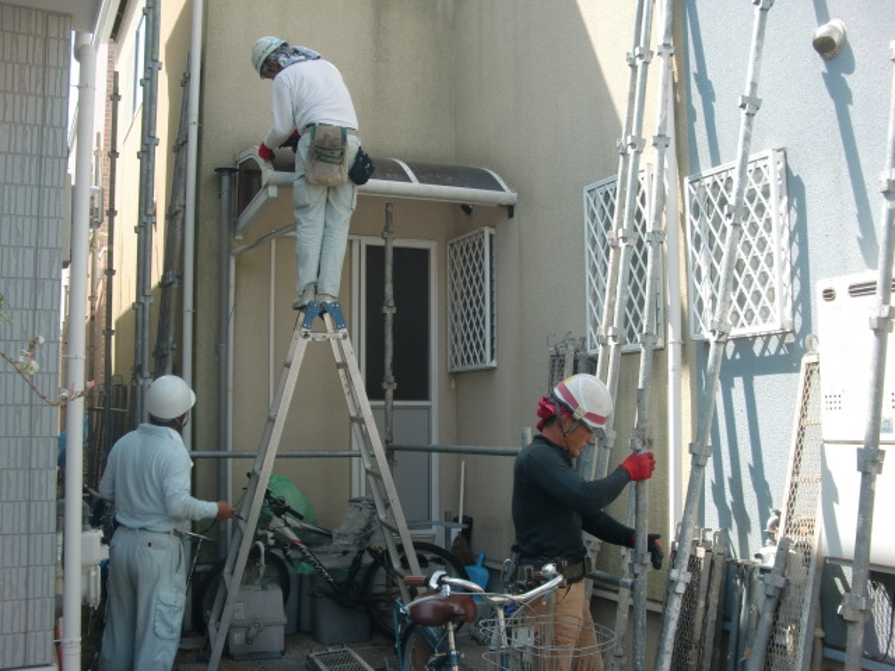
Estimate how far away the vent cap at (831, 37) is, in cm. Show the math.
Edge pixels: (829, 20), (829, 60)
Physical size ≈ 15.6 cm
Apparent size = 60 − 20 = 40 px
Focal length ≈ 980 px
Distance from the camera = focal length × physical size / apparent size = 980 × 15.6 / 40 = 382.2 cm
